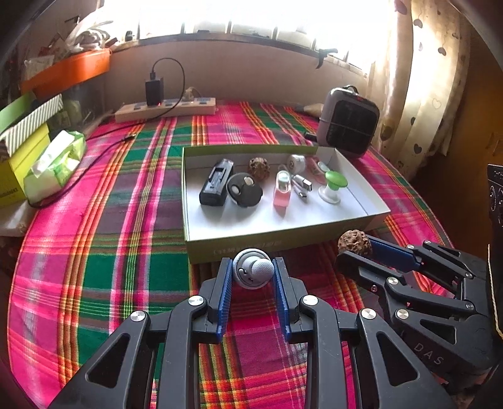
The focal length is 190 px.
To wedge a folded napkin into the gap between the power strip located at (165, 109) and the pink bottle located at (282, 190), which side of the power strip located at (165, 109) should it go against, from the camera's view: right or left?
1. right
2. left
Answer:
1
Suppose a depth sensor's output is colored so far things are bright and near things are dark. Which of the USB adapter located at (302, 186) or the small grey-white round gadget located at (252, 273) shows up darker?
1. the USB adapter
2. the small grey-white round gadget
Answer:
2
